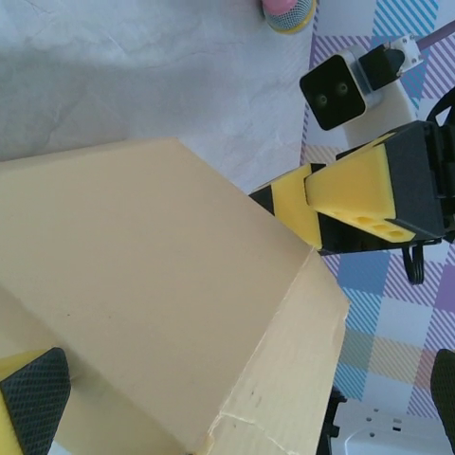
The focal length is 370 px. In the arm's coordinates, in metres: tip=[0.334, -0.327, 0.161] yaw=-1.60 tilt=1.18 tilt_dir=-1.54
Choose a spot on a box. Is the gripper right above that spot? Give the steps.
Box: at (196, 318)
Spot straight below the gripper: (169, 345)
Offset right in the image ≈ 0.016 m
Offset up in the image ≈ -0.002 m
Image right, in the arm's axes = (cos(yaw), sin(yaw)) = (cos(-1.60), sin(-1.60)) = (-0.029, -1.000)
Image up, in the arm's axes = (-sin(yaw), cos(yaw)) = (1.000, -0.029)
Move = offset right × image right + offset up × image up = 0.016 × (-0.029, -1.000) + (-0.002) × (1.000, -0.029) = (-0.002, -0.016) m
Goal = tip + move = (0.334, -0.327) + (-0.002, -0.016) = (0.332, -0.343) m
Length of the move = √((-0.002)² + (-0.016)²) = 0.016 m
Lined up (within 0.02 m)? 0.016 < 0.02, so yes
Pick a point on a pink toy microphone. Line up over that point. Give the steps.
Pink toy microphone: at (288, 16)
Spot straight below the gripper: (169, 345)
Offset right in the image ≈ 0.326 m
Offset up in the image ≈ 0.120 m
Image right, in the arm's axes = (cos(yaw), sin(yaw)) = (cos(-1.60), sin(-1.60)) = (-0.029, -1.000)
Image up, in the arm's axes = (-sin(yaw), cos(yaw)) = (1.000, -0.029)
Move = offset right × image right + offset up × image up = 0.326 × (-0.029, -1.000) + 0.120 × (1.000, -0.029) = (0.111, -0.329) m
Goal = tip + move = (0.334, -0.327) + (0.111, -0.329) = (0.445, -0.656) m
Length of the move = √(0.111² + (-0.329)²) = 0.347 m
Already lined up (within 0.02 m)? 0.347 ≥ 0.02, so no
